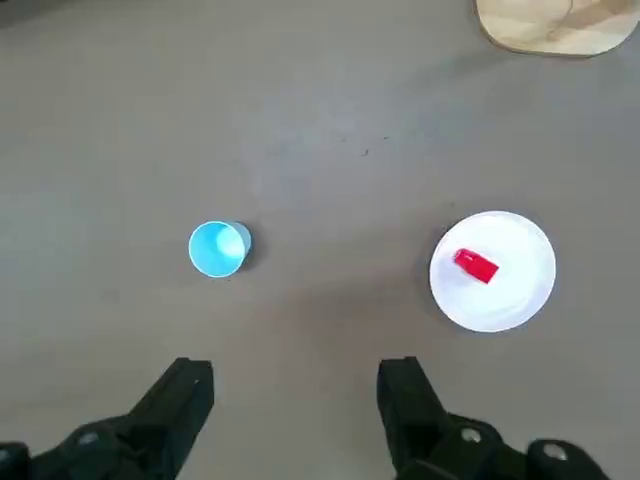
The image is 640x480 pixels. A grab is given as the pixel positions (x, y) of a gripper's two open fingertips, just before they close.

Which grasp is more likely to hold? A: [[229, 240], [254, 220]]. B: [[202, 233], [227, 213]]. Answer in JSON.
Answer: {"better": "A", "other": "blocked"}

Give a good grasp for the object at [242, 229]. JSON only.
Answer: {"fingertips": [[231, 207], [254, 261]]}

